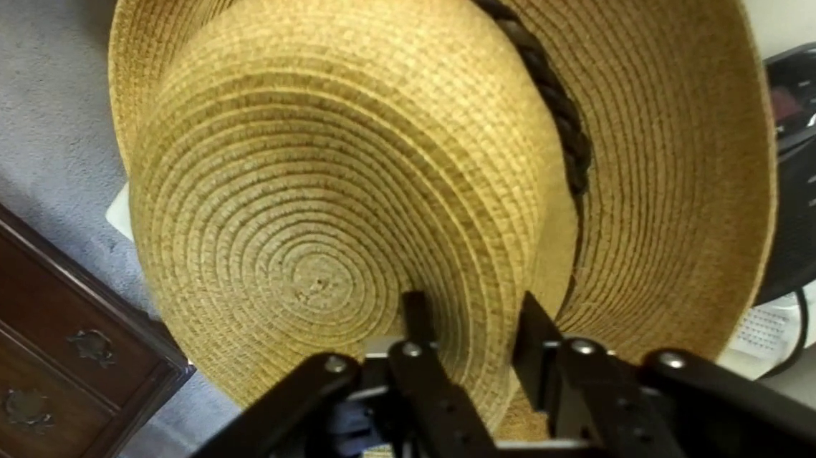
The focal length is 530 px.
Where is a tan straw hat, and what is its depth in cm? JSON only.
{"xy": [345, 131], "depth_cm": 14.3}
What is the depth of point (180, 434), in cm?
130.9
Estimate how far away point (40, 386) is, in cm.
82.4
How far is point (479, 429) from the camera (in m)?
0.09
